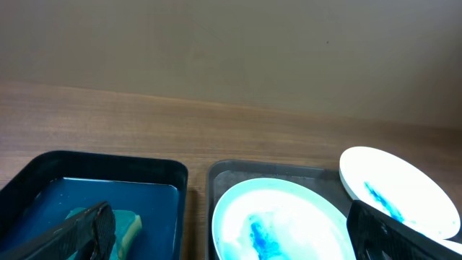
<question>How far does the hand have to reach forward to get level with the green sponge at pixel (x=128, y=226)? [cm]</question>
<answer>9.7 cm more.</answer>
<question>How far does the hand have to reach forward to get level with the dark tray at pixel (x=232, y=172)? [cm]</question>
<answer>24.3 cm more.</answer>
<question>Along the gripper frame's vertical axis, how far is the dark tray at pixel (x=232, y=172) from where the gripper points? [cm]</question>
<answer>Go 15.7 cm down.</answer>
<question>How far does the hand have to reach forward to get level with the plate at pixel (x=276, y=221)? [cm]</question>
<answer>15.3 cm more.</answer>
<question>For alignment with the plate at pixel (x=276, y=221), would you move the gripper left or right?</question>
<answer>Hmm, right.</answer>
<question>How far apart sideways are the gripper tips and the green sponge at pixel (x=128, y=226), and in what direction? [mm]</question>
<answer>Approximately 103 mm to the left.</answer>
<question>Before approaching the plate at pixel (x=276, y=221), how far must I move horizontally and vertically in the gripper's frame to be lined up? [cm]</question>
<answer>It's 5.9 cm to the right and 17.0 cm down.</answer>
